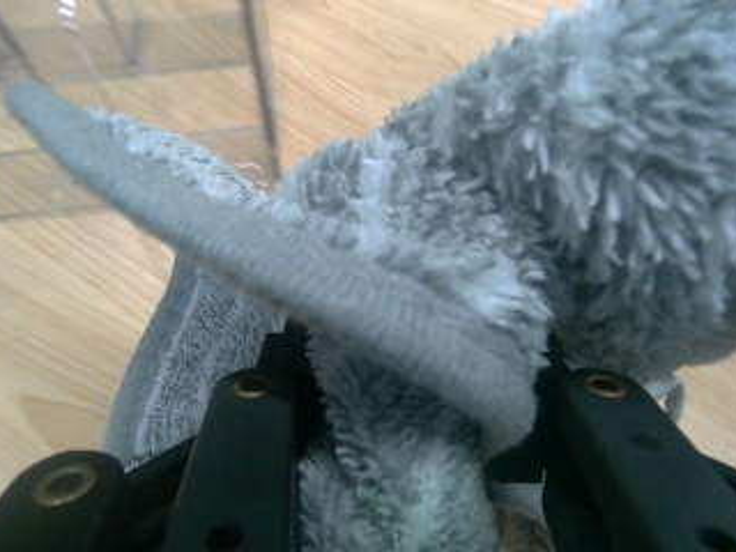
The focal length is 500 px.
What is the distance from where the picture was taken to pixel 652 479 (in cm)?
5.6

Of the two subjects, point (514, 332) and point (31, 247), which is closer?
point (514, 332)

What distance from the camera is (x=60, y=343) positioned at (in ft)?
0.723

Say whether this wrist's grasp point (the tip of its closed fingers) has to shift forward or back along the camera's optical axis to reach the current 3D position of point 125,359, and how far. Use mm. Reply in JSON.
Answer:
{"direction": "forward", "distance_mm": 106}

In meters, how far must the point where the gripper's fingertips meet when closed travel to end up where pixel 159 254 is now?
0.169

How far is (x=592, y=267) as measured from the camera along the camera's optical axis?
77 mm

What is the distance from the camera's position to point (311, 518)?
69 millimetres

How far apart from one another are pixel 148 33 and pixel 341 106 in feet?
0.447

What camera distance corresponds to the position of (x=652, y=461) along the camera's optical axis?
0.059 m

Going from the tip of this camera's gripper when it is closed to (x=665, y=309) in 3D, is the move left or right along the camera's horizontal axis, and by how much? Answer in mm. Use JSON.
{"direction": "right", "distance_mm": 40}

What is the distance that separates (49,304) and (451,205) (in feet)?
0.729

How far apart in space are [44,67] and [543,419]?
0.342 meters

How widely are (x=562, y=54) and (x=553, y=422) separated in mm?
55

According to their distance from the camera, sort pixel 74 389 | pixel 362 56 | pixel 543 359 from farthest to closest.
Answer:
pixel 362 56 → pixel 74 389 → pixel 543 359

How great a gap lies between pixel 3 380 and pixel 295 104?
0.659 ft

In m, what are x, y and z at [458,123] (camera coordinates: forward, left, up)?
(0.078, -0.014, 0.024)

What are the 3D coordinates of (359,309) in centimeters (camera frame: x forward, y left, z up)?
(7.1, 0.1, -0.5)

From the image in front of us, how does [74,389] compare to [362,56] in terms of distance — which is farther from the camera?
[362,56]

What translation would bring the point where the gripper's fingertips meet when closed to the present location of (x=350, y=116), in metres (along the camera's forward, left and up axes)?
(0.173, 0.015, 0.098)

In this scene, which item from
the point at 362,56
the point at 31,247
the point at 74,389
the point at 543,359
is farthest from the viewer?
the point at 362,56

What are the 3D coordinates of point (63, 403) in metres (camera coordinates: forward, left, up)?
(0.209, 0.131, -0.055)

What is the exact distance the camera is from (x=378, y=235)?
0.253 ft

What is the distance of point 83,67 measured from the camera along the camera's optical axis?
294 mm

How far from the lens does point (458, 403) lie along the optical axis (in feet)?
0.235

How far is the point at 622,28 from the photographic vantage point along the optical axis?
0.235 ft

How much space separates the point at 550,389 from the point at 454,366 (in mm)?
19
